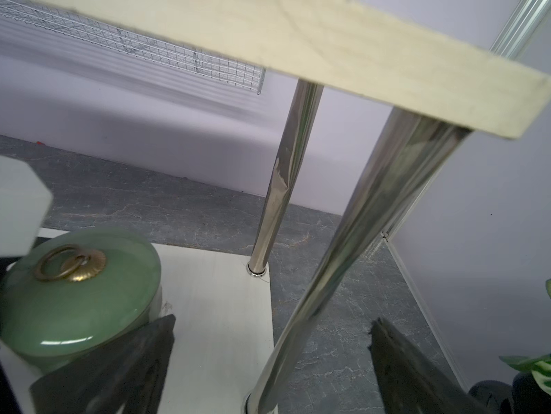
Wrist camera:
<question>What forward distance along the gripper's pointing direction separates the fingertips from the olive green tea canister near (74, 295)?</question>
<answer>Approx. 2.6 cm.</answer>
<question>How far must I translate sideways so my jaws align with the olive green tea canister near (74, 295)?</question>
<answer>From here, 10.4 cm left.</answer>
